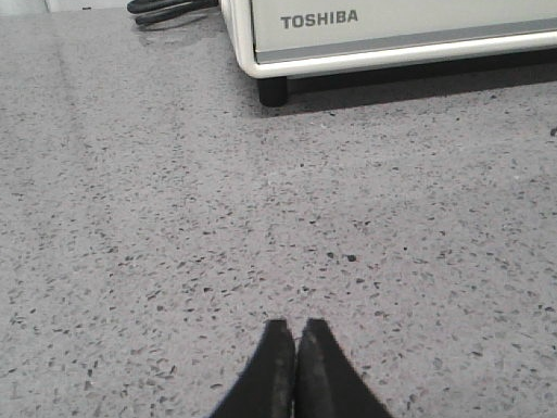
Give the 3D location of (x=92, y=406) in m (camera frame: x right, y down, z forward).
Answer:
(-0.055, 0.058, 0.162)

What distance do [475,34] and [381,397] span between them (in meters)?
0.217

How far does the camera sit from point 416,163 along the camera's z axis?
0.256 m

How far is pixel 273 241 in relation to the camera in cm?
21.7

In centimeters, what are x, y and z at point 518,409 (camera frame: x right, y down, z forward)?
(6.7, 5.6, 14.8)

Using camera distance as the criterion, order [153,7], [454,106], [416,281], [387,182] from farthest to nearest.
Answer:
[153,7], [454,106], [387,182], [416,281]

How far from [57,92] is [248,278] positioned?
0.240 metres

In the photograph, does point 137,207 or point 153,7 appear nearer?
point 137,207

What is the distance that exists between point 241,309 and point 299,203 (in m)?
0.066

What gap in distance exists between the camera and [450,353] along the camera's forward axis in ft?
0.543

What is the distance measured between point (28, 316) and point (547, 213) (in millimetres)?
203

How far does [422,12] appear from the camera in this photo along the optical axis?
285mm

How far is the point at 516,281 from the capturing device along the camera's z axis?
0.614 feet

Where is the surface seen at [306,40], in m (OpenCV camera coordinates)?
(0.015, -0.090, 0.286)

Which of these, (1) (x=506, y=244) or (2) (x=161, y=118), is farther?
(2) (x=161, y=118)

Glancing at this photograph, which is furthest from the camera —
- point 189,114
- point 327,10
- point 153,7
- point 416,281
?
point 153,7

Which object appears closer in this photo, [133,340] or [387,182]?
[133,340]

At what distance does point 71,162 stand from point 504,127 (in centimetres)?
22.7

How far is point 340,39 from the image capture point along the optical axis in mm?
288

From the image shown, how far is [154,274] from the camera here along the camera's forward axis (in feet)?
0.682

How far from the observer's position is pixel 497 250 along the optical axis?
20.1cm

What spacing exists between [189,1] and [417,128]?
30.0 centimetres

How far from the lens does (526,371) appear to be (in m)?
0.158
